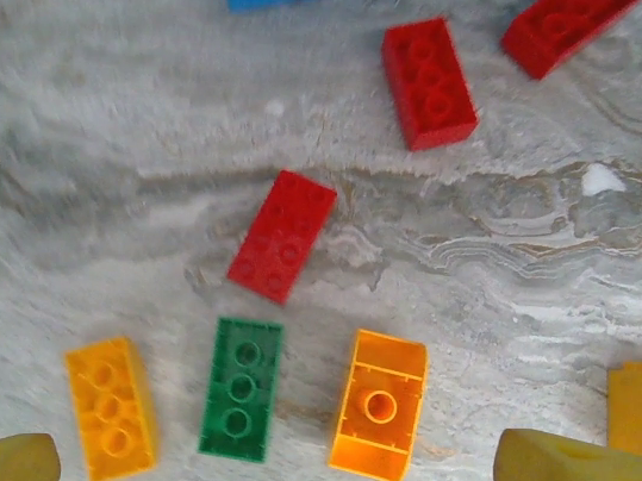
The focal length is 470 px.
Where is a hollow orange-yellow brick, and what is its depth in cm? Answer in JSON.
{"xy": [108, 375], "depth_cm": 22.8}
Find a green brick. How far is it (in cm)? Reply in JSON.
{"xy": [249, 345], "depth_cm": 22.5}
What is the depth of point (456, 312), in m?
0.239
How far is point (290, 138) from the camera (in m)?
0.263
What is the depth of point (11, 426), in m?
0.245
